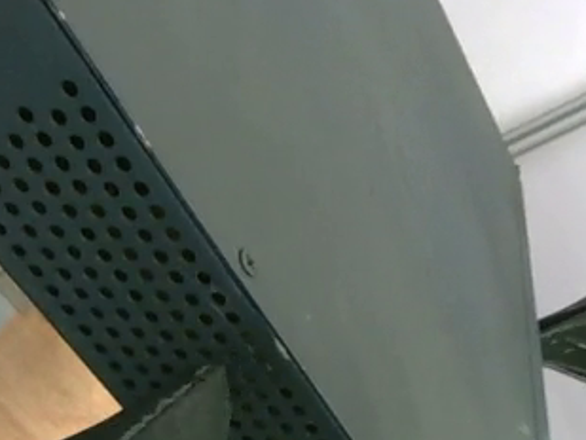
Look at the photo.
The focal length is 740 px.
Of the spot at (69, 167) and the spot at (48, 363), the one with the larger depth is the spot at (48, 363).
The camera sees the spot at (55, 260) at a depth of 150 mm.
Judging by eye, the spot at (105, 323) is 155 mm from the camera.
